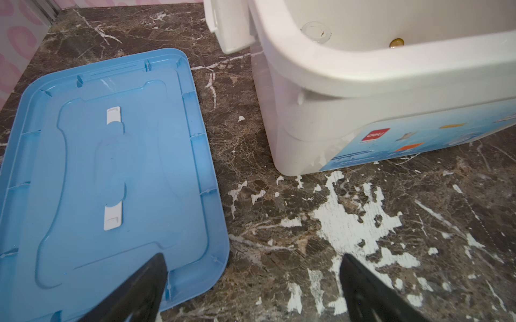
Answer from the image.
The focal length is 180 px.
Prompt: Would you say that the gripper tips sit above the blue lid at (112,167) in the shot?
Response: no

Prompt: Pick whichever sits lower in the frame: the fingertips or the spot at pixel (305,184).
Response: the fingertips

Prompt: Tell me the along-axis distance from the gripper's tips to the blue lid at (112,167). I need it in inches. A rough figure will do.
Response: 6

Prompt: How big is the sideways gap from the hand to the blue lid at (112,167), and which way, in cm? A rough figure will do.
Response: 18 left

